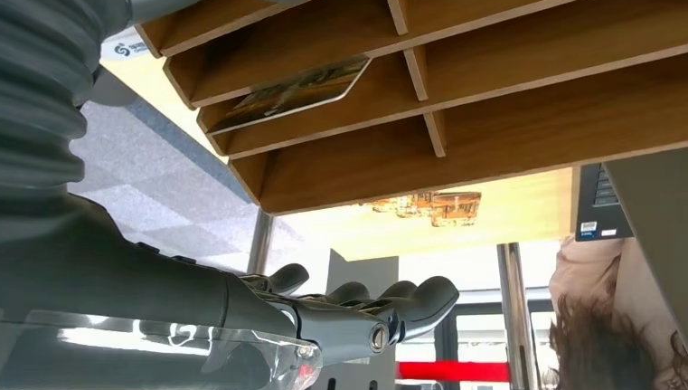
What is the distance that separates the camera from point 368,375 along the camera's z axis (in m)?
0.944

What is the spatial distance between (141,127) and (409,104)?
1.753 m

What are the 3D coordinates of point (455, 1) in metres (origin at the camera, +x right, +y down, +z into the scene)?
(0.038, -0.066, 0.131)

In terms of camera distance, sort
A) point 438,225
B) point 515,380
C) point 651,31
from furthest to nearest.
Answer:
point 515,380 → point 438,225 → point 651,31

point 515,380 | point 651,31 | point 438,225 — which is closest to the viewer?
point 651,31

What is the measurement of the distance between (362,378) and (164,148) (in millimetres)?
1367

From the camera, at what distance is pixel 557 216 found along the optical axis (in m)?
0.479

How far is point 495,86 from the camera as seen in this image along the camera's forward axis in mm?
141

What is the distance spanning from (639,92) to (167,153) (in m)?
1.904

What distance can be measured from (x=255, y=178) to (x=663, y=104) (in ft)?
0.587

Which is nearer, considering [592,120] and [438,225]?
[592,120]

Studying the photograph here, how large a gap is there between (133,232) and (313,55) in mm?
2831

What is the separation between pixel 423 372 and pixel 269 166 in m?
0.998

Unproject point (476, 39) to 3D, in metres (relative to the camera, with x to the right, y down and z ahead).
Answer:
(0.053, -0.062, 0.155)

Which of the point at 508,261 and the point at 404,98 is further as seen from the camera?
the point at 508,261

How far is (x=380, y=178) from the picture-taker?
0.177 meters

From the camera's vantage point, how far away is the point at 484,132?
0.165 meters

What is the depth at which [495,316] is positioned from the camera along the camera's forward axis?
3471 mm

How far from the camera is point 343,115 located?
16.7cm

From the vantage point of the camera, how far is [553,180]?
0.409 metres

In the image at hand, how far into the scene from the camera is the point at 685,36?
124mm

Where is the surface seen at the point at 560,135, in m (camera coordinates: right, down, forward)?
(0.085, -0.023, 0.151)

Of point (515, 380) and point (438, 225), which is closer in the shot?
point (438, 225)
